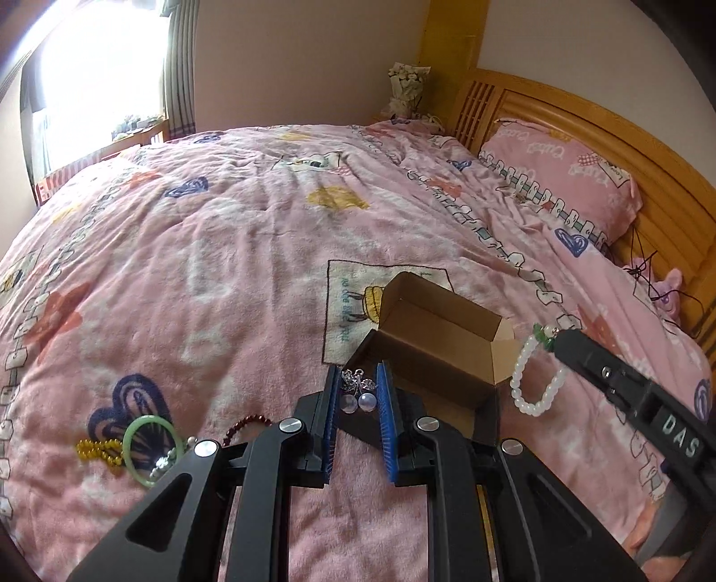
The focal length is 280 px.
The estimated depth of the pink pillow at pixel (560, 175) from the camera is 65.7 centimetres.
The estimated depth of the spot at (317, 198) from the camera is 52.0 centimetres.
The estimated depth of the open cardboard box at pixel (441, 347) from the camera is 29.9 centimetres.
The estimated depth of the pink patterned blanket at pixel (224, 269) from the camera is 35.3 centimetres.
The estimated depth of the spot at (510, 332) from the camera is 31.7 centimetres.
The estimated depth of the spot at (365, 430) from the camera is 20.8 centimetres.
